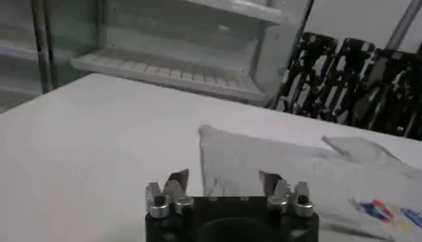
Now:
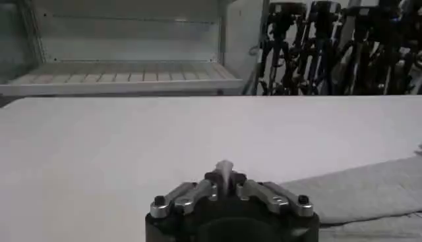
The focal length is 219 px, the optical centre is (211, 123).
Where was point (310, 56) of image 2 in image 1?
[335, 87]
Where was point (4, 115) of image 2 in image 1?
[84, 82]
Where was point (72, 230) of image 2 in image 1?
[129, 159]
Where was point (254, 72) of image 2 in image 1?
[278, 90]
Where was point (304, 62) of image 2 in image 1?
[327, 91]
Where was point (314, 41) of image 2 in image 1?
[342, 74]
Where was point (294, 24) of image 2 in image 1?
[324, 54]
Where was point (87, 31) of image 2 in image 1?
[144, 27]
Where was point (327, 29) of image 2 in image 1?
[357, 65]
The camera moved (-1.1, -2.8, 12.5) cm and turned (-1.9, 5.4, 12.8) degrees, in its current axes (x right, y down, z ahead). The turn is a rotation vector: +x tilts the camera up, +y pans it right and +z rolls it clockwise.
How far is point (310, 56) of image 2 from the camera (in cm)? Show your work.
Same point in image 1: (335, 87)
Lens distortion: small
With the camera's turn undone = (335, 87) rotated by (1.9, -5.4, -12.8) degrees = (299, 58)
Shift in x = 299 − 310 = -11 px
Pixels from centre = 299 − 211 = 88 px
Depth = (focal length × move right − pixels from centre × move ahead) ÷ shift = (219 × (-1.1) − 88 × 12.5) ÷ (-11) = (-240.9 − 1100) ÷ (-11) = -1340.9 ÷ (-11) = 121.9 cm
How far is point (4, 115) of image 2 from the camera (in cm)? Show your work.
Same point in image 1: (84, 82)
Lens distortion: small
With the camera's turn undone = (84, 82) rotated by (1.9, -5.4, -12.8) degrees = (47, 105)
Shift in x = 47 − 4 = 43 px
Pixels from centre = 47 − 211 = -164 px
Depth = (focal length × move right − pixels from centre × move ahead) ÷ shift = (219 × (-1.1) − (-164) × 12.5) ÷ 43 = (-240.9 − (-2050)) ÷ 43 = 1809.1 ÷ 43 = 42.1 cm
